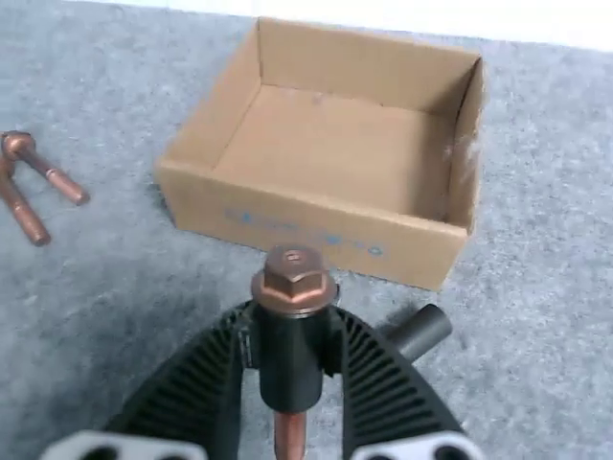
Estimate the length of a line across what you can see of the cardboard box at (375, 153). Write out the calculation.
True size ≈ 15.9 cm
Edge pixels: (195, 111), (477, 177)
Size in the image = √((477 − 195)² + (177 − 111)²) = 290 px
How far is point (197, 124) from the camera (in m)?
0.25
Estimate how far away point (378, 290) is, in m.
0.23
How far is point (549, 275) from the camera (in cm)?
24.1
